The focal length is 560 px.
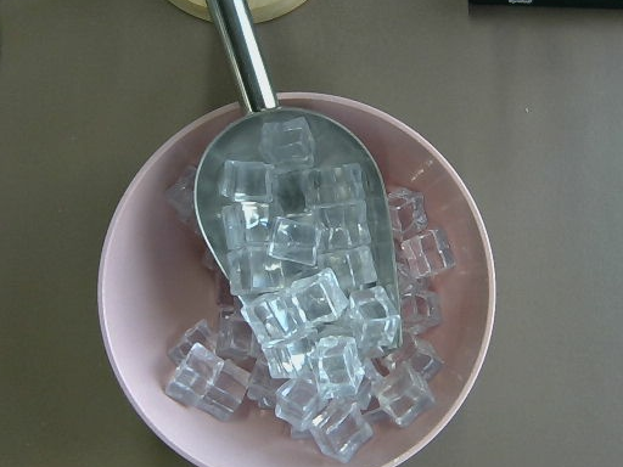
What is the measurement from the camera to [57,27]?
15.85 inches

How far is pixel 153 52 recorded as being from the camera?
39.7 cm

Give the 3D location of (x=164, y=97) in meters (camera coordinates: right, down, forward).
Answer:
(-0.102, -0.094, 0.394)

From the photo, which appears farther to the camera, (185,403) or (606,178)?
(606,178)

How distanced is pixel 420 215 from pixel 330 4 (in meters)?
0.171

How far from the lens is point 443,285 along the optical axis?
12.96 inches

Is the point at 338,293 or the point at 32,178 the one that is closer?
the point at 338,293

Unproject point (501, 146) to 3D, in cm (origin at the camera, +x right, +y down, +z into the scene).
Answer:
(12.9, -5.9, 37.7)

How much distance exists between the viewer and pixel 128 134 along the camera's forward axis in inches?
15.51

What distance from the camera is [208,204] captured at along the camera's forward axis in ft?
0.964

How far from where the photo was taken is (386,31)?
1.272ft

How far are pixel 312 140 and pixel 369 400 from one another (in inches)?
5.53

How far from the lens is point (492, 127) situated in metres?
0.378

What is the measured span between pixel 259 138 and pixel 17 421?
0.859 ft

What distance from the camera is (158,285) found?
0.330m

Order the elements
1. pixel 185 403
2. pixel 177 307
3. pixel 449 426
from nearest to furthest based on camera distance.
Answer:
pixel 185 403
pixel 177 307
pixel 449 426

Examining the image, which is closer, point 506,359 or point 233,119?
point 233,119

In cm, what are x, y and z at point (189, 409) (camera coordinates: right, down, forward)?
(-6.7, 9.7, 31.3)

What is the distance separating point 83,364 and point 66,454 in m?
0.060

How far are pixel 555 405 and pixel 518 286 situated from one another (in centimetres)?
8.0

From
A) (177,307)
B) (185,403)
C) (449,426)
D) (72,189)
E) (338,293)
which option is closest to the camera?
(338,293)

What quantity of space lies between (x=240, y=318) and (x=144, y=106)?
171 millimetres

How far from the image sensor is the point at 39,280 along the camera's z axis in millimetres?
390
